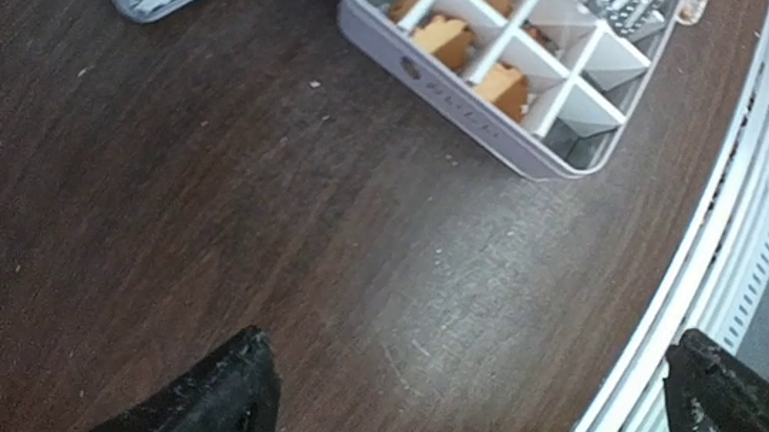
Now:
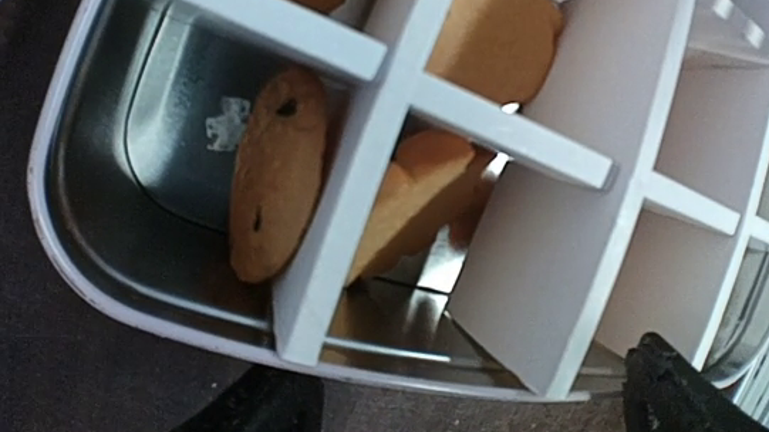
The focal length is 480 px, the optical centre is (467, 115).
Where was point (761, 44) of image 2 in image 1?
[587, 16]
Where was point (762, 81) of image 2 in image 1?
[591, 34]
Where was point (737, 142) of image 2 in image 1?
[576, 55]
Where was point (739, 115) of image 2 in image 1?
[580, 47]
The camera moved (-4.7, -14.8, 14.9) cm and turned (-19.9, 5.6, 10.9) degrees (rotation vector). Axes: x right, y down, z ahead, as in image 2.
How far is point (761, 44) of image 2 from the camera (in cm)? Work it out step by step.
Match in image 1: (587, 16)
Lens distortion: too large to triangulate
Estimated depth ~ 10.3 cm
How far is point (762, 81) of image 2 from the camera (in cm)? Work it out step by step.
Match in image 1: (591, 34)
Lens distortion: too large to triangulate
Estimated depth ~ 10.9 cm
